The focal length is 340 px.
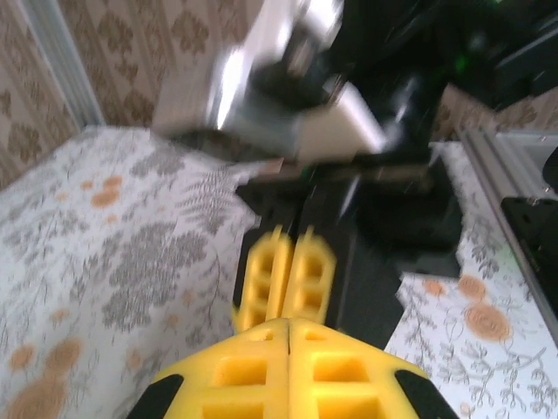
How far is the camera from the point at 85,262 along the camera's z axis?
1.301ft

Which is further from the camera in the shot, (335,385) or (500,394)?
(500,394)

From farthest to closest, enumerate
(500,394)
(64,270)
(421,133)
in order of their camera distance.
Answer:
(64,270)
(500,394)
(421,133)

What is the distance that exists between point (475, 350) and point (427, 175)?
0.25m

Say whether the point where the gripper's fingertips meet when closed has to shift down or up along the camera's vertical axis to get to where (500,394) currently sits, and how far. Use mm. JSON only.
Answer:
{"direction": "down", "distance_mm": 113}

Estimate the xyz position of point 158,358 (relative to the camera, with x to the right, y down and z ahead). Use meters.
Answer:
(-0.111, 0.133, 0.304)

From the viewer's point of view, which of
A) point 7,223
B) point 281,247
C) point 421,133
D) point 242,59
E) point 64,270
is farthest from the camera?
point 7,223

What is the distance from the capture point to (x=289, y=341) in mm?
76

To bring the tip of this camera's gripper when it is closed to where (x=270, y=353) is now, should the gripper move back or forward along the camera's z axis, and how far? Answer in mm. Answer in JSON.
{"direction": "back", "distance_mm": 22}

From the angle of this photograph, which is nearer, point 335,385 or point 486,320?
point 335,385

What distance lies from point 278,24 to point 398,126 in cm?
8.5

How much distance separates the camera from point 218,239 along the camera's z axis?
417 mm

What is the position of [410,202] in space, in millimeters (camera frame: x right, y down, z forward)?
(52, -3, 137)

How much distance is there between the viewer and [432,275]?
0.510 feet

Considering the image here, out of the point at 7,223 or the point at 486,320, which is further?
the point at 7,223

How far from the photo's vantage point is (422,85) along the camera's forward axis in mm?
177

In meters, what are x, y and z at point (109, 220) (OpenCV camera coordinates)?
(-0.231, 0.014, 0.452)

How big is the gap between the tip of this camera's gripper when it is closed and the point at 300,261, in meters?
0.04

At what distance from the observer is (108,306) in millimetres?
348

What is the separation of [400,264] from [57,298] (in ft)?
1.19

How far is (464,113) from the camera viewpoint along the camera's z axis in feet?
1.93

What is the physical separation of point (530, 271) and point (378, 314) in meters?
0.32

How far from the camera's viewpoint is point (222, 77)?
3.80 inches

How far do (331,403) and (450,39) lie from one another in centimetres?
18.5

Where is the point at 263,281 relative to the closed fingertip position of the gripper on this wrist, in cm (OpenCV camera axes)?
(-0.9, -0.5, 4.7)

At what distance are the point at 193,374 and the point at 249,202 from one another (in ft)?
0.37

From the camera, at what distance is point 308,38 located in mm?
97
